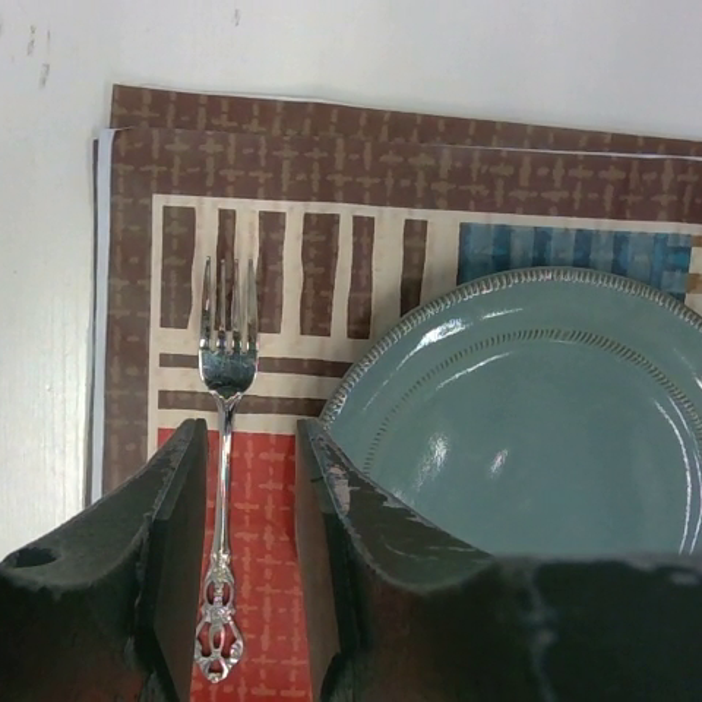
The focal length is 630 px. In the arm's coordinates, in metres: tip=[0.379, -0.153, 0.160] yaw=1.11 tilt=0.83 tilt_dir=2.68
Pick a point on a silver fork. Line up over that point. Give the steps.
Silver fork: pixel (228, 325)
Going straight down, the gripper lands at: (251, 375)
Offset right in the image: about -0.010 m
Offset up in the image: about 0.023 m
Image right, in the arm's axes = (cos(yaw), sin(yaw)) = (cos(1.11), sin(1.11)) = (0.445, 0.896)
Image up, in the arm's axes = (-sin(yaw), cos(yaw)) = (-0.896, 0.445)
Move = offset right * image right + offset up * image up = -0.010 * (0.445, 0.896) + 0.023 * (-0.896, 0.445) = (-0.025, 0.001) m
Target = tip + move = (0.379, -0.153) + (-0.025, 0.001) = (0.354, -0.152) m
Length of the move = sqrt((-0.025)^2 + 0.001^2) = 0.025 m
Lined up before the move (within 0.02 m)? 0.025 >= 0.02, so no
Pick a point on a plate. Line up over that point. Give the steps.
Plate: pixel (552, 410)
Going straight down, the gripper lands at: (251, 375)
Offset right in the image: about 0.138 m
Offset up in the image: about -0.016 m
Image right, in the arm's axes = (cos(yaw), sin(yaw)) = (cos(1.11), sin(1.11)) = (0.445, 0.896)
Image up, in the arm's axes = (-sin(yaw), cos(yaw)) = (-0.896, 0.445)
Move = offset right * image right + offset up * image up = 0.138 * (0.445, 0.896) + (-0.016) * (-0.896, 0.445) = (0.076, 0.117) m
Target = tip + move = (0.379, -0.153) + (0.076, 0.117) = (0.455, -0.036) m
Length of the move = sqrt(0.076^2 + 0.117^2) = 0.140 m
Lined up before the move (within 0.02 m)? 0.140 >= 0.02, so no
